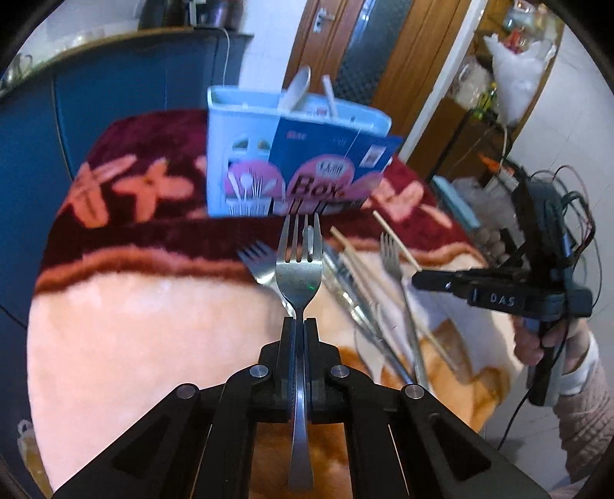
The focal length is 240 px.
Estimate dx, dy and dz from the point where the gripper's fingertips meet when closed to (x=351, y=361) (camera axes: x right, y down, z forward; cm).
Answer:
(3.8, 4.0, 3.4)

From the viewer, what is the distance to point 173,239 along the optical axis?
18.7 cm

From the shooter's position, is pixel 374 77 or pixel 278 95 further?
pixel 374 77

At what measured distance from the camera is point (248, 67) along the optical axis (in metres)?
1.084

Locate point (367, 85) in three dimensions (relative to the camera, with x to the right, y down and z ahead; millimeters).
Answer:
(395, -1073, 1100)

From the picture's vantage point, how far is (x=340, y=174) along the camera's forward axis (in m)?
0.204

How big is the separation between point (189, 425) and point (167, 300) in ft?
0.404

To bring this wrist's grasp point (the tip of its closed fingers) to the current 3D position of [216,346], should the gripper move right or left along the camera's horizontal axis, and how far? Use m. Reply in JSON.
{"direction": "left", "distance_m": 0.058}

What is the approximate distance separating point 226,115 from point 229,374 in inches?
6.98

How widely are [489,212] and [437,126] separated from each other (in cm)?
81.5

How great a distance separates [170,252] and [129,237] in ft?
0.164

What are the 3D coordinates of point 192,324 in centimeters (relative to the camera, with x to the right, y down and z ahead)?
(-7.7, 4.4, 15.1)

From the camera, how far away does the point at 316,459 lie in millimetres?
116

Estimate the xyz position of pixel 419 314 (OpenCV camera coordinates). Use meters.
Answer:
(0.114, 0.050, 0.206)

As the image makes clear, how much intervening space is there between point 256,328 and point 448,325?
19.1cm

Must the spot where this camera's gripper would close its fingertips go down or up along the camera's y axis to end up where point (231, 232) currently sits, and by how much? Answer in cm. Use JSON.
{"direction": "up", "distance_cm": 6.2}

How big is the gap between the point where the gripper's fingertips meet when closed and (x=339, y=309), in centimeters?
6.7

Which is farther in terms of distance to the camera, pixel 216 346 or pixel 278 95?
pixel 278 95

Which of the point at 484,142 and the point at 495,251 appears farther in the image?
the point at 484,142

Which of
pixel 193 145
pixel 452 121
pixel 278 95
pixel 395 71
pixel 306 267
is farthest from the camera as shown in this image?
pixel 395 71

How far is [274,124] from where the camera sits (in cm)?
14.7

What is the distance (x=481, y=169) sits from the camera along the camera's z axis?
596 millimetres

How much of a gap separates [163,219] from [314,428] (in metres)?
0.228

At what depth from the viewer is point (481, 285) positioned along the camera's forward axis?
0.457ft

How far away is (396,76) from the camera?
3.294 feet

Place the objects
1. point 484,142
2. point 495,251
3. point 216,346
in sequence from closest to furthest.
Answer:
1. point 216,346
2. point 495,251
3. point 484,142

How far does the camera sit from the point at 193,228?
0.655 ft
